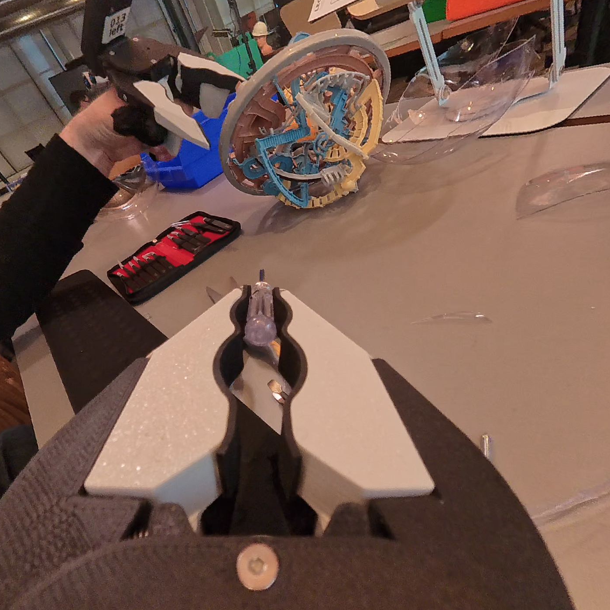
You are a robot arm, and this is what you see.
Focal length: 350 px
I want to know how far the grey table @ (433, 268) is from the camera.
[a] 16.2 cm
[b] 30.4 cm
[b]

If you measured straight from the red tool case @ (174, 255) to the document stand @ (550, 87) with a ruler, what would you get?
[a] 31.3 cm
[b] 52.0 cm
[b]

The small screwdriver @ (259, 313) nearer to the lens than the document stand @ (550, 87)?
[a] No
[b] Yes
[b]

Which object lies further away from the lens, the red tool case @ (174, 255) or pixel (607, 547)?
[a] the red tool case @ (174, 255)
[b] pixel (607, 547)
[a]

